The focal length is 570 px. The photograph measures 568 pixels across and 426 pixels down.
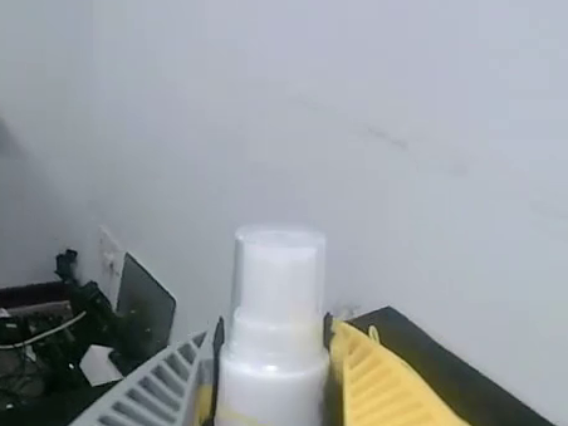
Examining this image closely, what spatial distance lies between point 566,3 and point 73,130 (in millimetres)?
1486

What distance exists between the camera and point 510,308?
701mm

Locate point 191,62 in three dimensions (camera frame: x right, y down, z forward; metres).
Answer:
(-0.191, -0.311, 1.197)

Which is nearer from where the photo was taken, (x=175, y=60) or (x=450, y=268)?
(x=450, y=268)

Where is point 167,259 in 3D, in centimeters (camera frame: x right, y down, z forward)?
(-28.1, 11.3, 138.6)

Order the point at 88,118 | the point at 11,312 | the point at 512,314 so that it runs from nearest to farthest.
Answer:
the point at 512,314
the point at 88,118
the point at 11,312

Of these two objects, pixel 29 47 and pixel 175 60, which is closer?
pixel 175 60

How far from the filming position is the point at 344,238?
0.912 meters

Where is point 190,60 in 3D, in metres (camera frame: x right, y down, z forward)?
(-0.194, -0.314, 1.200)

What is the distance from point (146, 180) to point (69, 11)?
0.594 meters

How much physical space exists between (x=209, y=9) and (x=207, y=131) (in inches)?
9.15

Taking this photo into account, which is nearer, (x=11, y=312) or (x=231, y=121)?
(x=231, y=121)

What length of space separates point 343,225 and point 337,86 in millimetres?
217

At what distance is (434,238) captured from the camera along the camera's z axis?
0.778 metres

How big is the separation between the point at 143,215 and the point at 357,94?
2.556 feet

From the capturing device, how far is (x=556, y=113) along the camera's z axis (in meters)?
0.635

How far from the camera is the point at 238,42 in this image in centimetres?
106.8

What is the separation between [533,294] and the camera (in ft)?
2.220

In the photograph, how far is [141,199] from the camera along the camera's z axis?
145.6 centimetres

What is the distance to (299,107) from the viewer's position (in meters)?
0.959

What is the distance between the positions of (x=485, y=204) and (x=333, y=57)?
33.5 cm

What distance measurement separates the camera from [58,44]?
167.5cm

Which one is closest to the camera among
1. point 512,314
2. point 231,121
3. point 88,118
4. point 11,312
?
point 512,314
